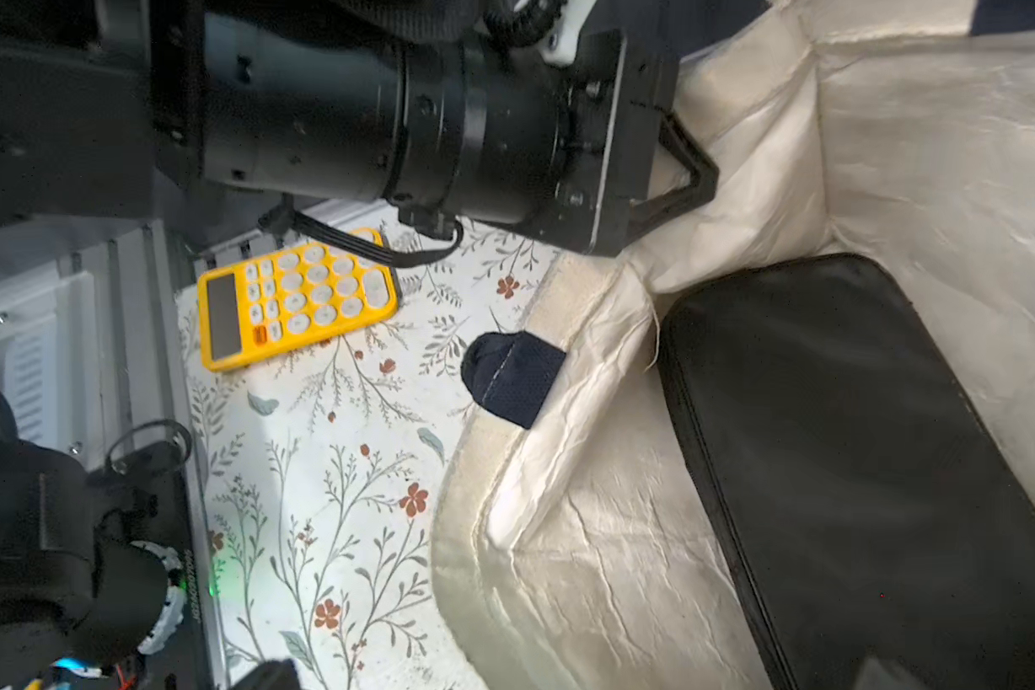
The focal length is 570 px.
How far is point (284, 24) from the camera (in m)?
0.132
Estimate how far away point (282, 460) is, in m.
0.382
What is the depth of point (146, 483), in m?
0.373
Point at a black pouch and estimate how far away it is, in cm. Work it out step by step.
Location: (892, 552)
Opposite edges: (743, 606), (1000, 453)
Apparent size = sqrt((1000 - 743)^2 + (606 - 453)^2) = 299 px
Actual size ≈ 17.8 cm
Distance from the camera = focal length * actual size / apparent size = 570 * 17.8 / 299 = 33.9 cm
